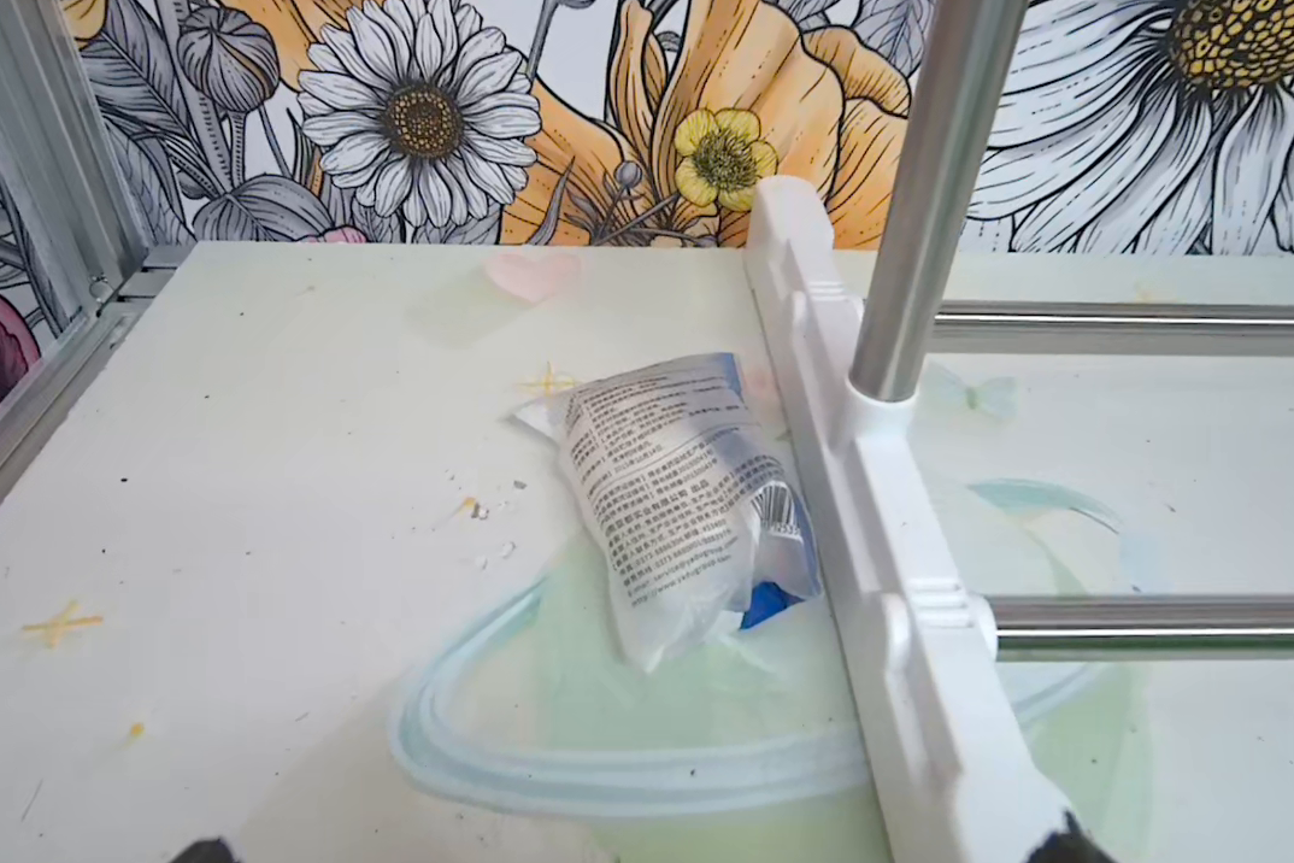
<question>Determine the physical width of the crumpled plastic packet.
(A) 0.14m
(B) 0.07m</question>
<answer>B</answer>
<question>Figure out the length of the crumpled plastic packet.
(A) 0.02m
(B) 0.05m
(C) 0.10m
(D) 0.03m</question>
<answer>C</answer>
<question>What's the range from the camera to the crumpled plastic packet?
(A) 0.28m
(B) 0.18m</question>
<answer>A</answer>
